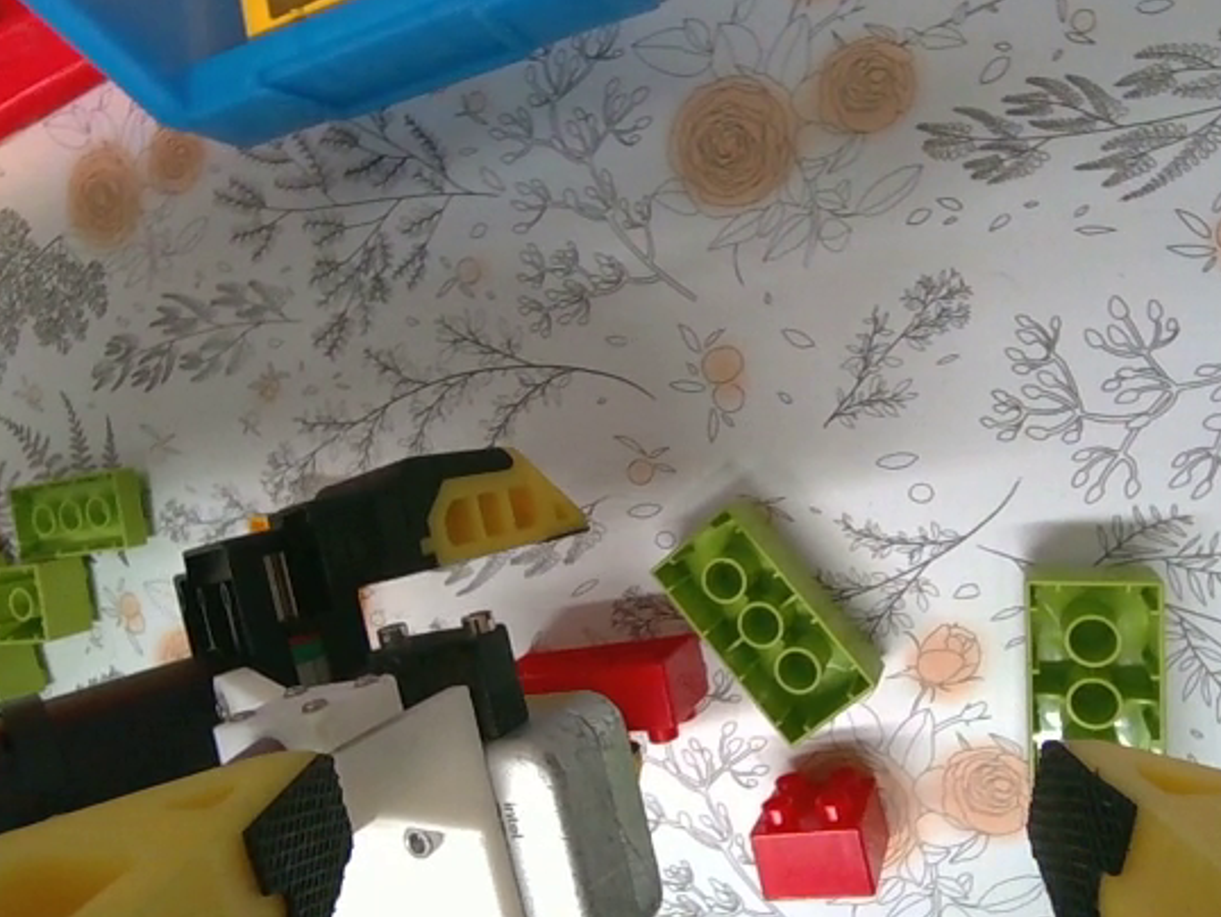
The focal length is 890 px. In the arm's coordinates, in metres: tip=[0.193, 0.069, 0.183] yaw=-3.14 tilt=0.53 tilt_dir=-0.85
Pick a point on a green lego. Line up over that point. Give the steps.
Green lego: at (738, 584)
Going straight down, the gripper lands at: (897, 542)
Error right in the picture ≈ -0.043 m
Error up in the picture ≈ -0.011 m
Picture right, in the arm's axes = (cos(yaw), sin(yaw)) = (cos(-3.14), sin(-3.14)) = (-1.000, -0.002)
Picture up, in the arm's axes = (-sin(yaw), cos(yaw)) = (0.002, -1.000)
Move = error right × picture right + error up × picture up = -0.043 × (-1.000, -0.002) + (-0.011) × (0.002, -1.000) = (0.043, 0.011) m
Target = tip + move = (0.193, 0.069) + (0.043, 0.011) = (0.236, 0.080) m
Length of the move = √(0.043² + 0.011²) = 0.044 m
Lined up already (within 0.02 m)? 0.044 ≥ 0.02, so no
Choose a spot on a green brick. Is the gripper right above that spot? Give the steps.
Green brick: at (82, 516)
Going straight down, the gripper lands at: (897, 542)
Error right in the picture ≈ -0.318 m
Error up in the picture ≈ 0.000 m
Picture right, in the arm's axes = (cos(yaw), sin(yaw)) = (cos(-3.14), sin(-3.14)) = (-1.000, -0.002)
Picture up, in the arm's axes = (-sin(yaw), cos(yaw)) = (0.002, -1.000)
Move = error right × picture right + error up × picture up = -0.318 × (-1.000, -0.002) + 0.000 × (0.002, -1.000) = (0.318, 0.001) m
Target = tip + move = (0.193, 0.069) + (0.318, 0.001) = (0.511, 0.070) m
Length of the move = √(0.318² + 0.001²) = 0.318 m
Lined up (within 0.02 m)? 0.318 ≥ 0.02, so no
